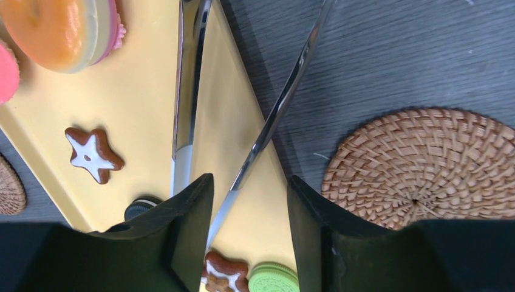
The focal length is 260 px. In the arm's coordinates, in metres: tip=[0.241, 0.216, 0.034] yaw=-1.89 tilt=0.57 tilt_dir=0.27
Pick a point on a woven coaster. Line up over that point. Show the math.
Woven coaster: pixel (421, 166)
Going straight down, the gripper lands at: (260, 164)
Error right in the picture ≈ 0.088 m
Error up in the picture ≈ 0.013 m
Picture right, in the arm's axes = (cos(yaw), sin(yaw)) = (cos(-1.89), sin(-1.89)) = (-0.314, -0.949)
Picture up, in the arm's axes = (-sin(yaw), cos(yaw)) = (0.949, -0.314)
Move = error right · picture right + error up · picture up = 0.088 · (-0.314, -0.949) + 0.013 · (0.949, -0.314) = (-0.015, -0.088) m
Target = tip + move = (0.241, 0.216) + (-0.015, -0.088) = (0.226, 0.128) m
Length of the move = √((-0.015)² + (-0.088)²) = 0.089 m
Already lined up (within 0.02 m)? 0.089 ≥ 0.02, so no
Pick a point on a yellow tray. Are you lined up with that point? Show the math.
Yellow tray: pixel (115, 97)
Going straight down, the gripper lands at: (260, 164)
Error right in the picture ≈ -0.105 m
Error up in the picture ≈ 0.037 m
Picture right, in the arm's axes = (cos(yaw), sin(yaw)) = (cos(-1.89), sin(-1.89)) = (-0.314, -0.949)
Picture up, in the arm's axes = (-sin(yaw), cos(yaw)) = (0.949, -0.314)
Move = error right · picture right + error up · picture up = -0.105 · (-0.314, -0.949) + 0.037 · (0.949, -0.314) = (0.068, 0.088) m
Target = tip + move = (0.241, 0.216) + (0.068, 0.088) = (0.309, 0.304) m
Length of the move = √(0.068² + 0.088²) = 0.111 m
Lined up (within 0.02 m)? 0.111 ≥ 0.02, so no
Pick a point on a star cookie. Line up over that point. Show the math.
Star cookie: pixel (93, 157)
Going straight down, the gripper lands at: (260, 164)
Error right in the picture ≈ -0.131 m
Error up in the picture ≈ -0.009 m, ignoring height (the point only appears above the landing spot because of the viewpoint)
Picture right, in the arm's axes = (cos(yaw), sin(yaw)) = (cos(-1.89), sin(-1.89)) = (-0.314, -0.949)
Picture up, in the arm's axes = (-sin(yaw), cos(yaw)) = (0.949, -0.314)
Move = error right · picture right + error up · picture up = -0.131 · (-0.314, -0.949) + (-0.009) · (0.949, -0.314) = (0.033, 0.127) m
Target = tip + move = (0.241, 0.216) + (0.033, 0.127) = (0.274, 0.343) m
Length of the move = √(0.033² + 0.127²) = 0.131 m
Already lined up (within 0.02 m)? 0.131 ≥ 0.02, so no
